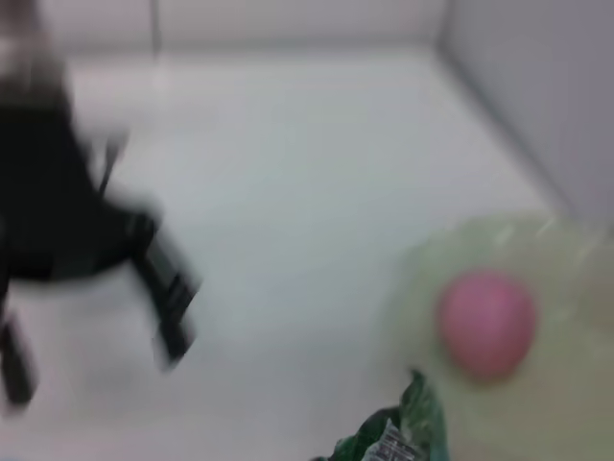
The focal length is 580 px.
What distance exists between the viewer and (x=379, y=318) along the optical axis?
447 millimetres

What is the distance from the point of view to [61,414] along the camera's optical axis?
0.368 m

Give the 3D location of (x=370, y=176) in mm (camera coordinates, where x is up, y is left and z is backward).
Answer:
(56, -58, -588)

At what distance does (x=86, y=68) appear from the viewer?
0.690 meters

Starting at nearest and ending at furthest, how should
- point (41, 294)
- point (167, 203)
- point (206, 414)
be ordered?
point (206, 414) → point (41, 294) → point (167, 203)

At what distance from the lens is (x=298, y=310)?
44.6cm

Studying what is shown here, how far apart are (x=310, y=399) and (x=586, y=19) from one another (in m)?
0.390

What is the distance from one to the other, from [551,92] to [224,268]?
0.348m

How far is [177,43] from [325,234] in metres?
0.342

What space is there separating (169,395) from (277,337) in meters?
0.086

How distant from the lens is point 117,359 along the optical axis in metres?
0.401

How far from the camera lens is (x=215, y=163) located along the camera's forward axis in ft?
1.909

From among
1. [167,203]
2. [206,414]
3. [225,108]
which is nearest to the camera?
[206,414]

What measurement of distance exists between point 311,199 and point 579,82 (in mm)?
258

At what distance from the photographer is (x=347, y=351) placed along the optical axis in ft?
1.382

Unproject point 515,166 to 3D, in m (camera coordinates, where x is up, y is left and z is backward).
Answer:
(0.069, -0.215, -0.621)

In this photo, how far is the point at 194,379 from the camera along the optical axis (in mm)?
393

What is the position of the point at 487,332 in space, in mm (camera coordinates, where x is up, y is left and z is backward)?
(-65, -112, -375)

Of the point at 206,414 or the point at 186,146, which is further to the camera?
the point at 186,146

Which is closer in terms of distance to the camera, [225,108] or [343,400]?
[343,400]

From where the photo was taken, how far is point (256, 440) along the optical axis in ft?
1.195

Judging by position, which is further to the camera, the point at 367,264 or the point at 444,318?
the point at 367,264

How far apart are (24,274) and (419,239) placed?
0.343 m
